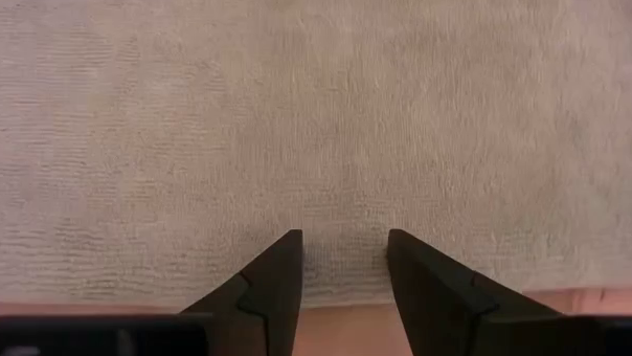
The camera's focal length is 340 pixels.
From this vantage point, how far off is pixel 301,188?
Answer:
12cm.
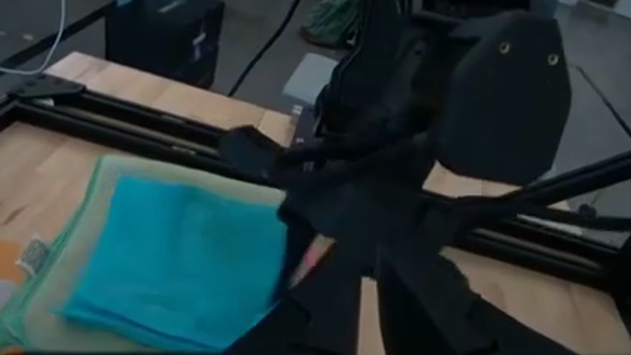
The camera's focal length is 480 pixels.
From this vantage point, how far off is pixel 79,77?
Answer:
64cm.
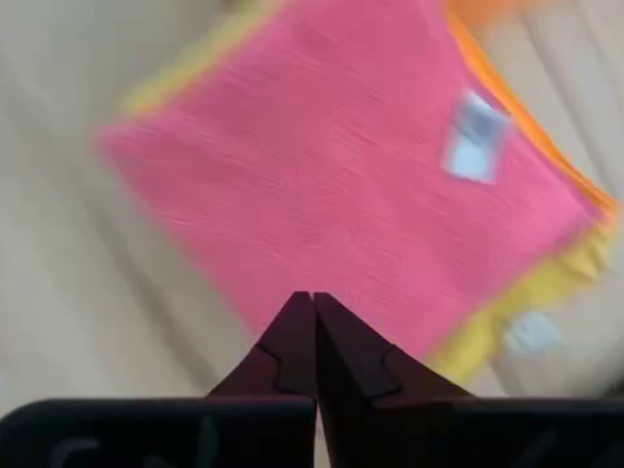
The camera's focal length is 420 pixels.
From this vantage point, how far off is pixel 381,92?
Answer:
19cm.
